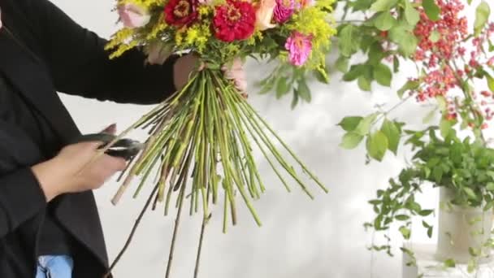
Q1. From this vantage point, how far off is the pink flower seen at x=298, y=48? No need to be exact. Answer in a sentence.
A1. It's 1.6 m away.

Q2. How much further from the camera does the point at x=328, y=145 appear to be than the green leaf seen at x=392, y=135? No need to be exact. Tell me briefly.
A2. About 0.3 m further away.

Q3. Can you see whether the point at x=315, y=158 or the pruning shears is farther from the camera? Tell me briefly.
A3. The point at x=315, y=158.

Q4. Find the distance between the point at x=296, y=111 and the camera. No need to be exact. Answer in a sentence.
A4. The camera is 2.5 m from the point at x=296, y=111.

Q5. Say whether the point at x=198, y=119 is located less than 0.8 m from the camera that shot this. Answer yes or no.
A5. no

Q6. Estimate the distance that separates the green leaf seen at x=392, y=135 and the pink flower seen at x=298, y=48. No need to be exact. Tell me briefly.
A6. Straight line: 0.6 m.

